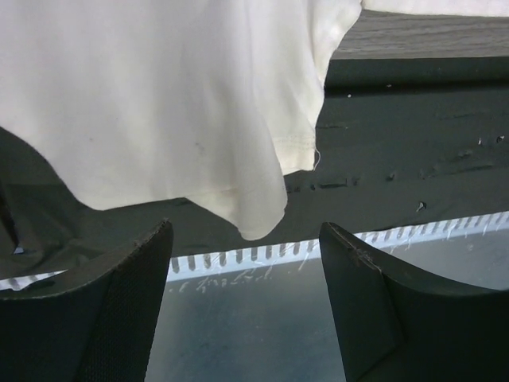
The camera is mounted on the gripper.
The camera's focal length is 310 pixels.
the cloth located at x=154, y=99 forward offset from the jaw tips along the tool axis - 2 inches
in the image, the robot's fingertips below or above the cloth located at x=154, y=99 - Below
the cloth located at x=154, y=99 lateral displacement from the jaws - Left 2 inches
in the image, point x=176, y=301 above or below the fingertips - Below
